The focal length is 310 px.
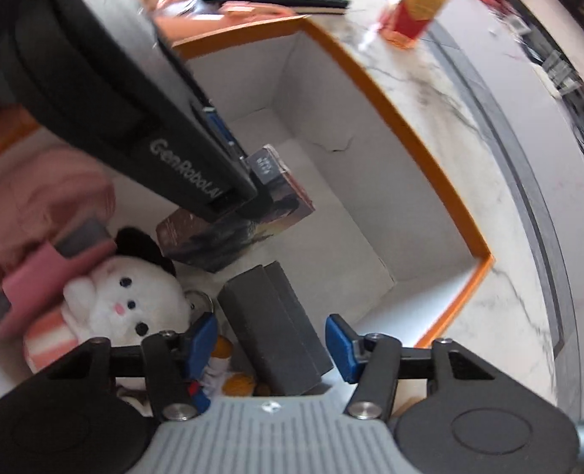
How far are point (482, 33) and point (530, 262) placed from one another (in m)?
1.510

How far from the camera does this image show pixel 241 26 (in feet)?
0.561

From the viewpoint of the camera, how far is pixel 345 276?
265 mm

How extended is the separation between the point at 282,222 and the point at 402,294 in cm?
11.8

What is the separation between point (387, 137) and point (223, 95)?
0.422ft

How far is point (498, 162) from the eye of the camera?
1.113 meters

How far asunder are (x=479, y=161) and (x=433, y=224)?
0.905 ft

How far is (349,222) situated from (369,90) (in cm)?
12.0

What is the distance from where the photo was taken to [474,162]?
0.388 metres

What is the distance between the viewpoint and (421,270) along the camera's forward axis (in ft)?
0.780

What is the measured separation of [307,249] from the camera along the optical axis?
0.263 m

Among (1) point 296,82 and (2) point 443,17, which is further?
(2) point 443,17

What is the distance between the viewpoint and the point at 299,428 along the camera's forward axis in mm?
50

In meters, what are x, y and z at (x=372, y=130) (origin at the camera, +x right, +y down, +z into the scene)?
(0.059, -0.077, 0.215)

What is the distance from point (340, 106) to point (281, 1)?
24.5 centimetres

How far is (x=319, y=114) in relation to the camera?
248mm

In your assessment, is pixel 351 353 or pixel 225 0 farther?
pixel 225 0

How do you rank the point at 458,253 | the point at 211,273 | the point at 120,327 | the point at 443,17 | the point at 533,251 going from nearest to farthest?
the point at 120,327 → the point at 458,253 → the point at 211,273 → the point at 533,251 → the point at 443,17

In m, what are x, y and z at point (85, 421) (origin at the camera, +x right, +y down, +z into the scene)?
(-0.040, 0.037, 0.045)

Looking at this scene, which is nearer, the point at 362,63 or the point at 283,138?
the point at 283,138

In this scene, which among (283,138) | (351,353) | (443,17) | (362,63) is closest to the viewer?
(351,353)

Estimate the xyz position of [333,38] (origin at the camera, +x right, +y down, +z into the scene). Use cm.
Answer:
(3.1, -14.1, 19.2)

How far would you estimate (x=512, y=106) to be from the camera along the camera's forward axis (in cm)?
120.3
